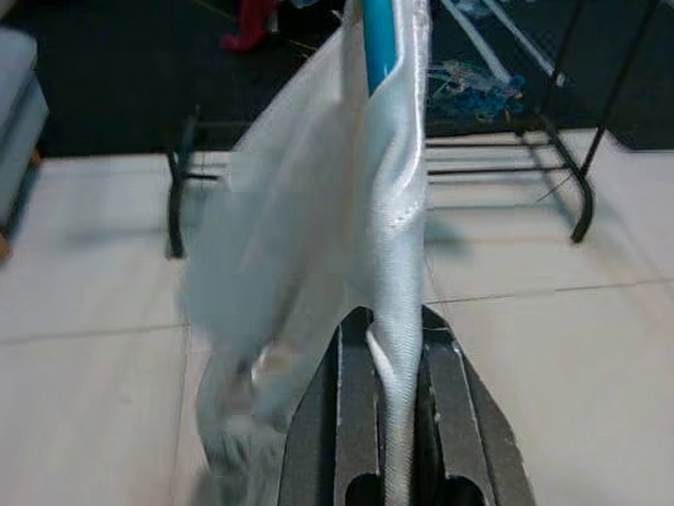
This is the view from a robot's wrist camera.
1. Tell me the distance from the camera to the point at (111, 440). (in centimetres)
It's roughly 81.6 cm from the lens.
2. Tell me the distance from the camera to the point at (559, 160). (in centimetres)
It's roughly 136.9 cm from the lens.
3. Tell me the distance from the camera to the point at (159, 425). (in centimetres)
It's roughly 83.7 cm from the lens.
